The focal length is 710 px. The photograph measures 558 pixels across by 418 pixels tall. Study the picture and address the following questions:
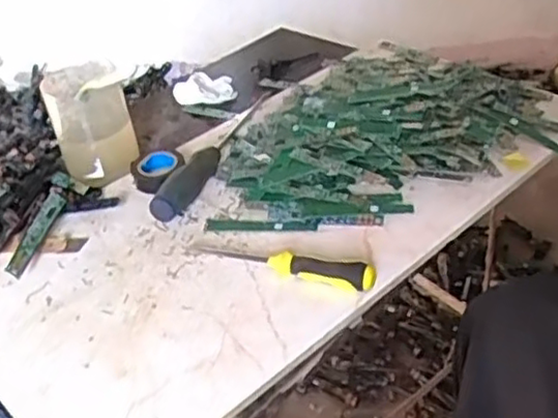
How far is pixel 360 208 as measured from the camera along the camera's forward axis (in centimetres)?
60.9

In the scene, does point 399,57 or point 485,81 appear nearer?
point 485,81

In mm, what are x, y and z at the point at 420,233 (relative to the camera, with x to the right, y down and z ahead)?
(117, 20, 585)

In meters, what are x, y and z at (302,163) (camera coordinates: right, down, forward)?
(0.022, -0.041, 0.643)

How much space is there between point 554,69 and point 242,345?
94.0 centimetres

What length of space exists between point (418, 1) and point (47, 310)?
1010mm

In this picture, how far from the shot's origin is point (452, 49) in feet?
4.413

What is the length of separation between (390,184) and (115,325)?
26.4cm

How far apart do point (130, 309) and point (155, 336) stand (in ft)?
0.120

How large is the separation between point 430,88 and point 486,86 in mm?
60

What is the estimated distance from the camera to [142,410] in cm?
47.4

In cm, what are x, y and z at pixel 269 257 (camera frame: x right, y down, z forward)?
(-0.7, 3.9, 57.0)

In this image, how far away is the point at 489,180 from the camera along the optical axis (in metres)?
0.619

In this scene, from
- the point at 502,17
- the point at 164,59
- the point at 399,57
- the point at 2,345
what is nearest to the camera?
the point at 2,345

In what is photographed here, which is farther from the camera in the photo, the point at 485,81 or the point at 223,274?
the point at 485,81

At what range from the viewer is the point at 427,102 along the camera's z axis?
26.16 inches

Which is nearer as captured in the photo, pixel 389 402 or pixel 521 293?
pixel 521 293

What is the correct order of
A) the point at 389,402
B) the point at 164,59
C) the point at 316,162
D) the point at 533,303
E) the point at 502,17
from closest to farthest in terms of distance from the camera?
the point at 533,303
the point at 316,162
the point at 389,402
the point at 502,17
the point at 164,59

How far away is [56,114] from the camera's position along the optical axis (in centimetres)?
65.1

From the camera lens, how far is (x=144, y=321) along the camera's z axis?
1.780 ft

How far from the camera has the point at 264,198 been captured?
635 millimetres

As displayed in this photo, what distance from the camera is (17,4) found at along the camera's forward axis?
1.473 metres

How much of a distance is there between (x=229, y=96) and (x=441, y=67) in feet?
0.766
